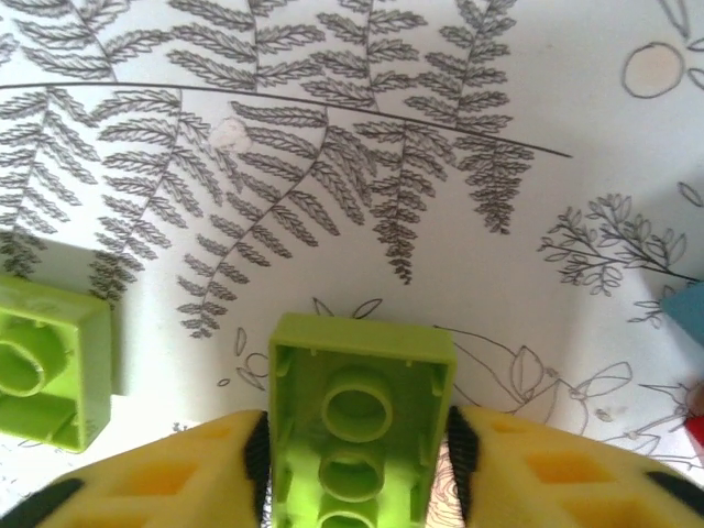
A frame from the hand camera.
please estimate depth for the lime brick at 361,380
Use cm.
~7.6 cm
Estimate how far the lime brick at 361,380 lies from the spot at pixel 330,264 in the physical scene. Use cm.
~2.2 cm
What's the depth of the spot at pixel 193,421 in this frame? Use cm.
~10.0 cm
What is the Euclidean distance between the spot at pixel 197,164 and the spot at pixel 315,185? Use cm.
~2.2 cm
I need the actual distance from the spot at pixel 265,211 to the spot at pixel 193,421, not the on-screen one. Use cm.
~5.5 cm
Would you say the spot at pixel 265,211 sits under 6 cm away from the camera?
no
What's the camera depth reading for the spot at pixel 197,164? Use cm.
~7.7 cm
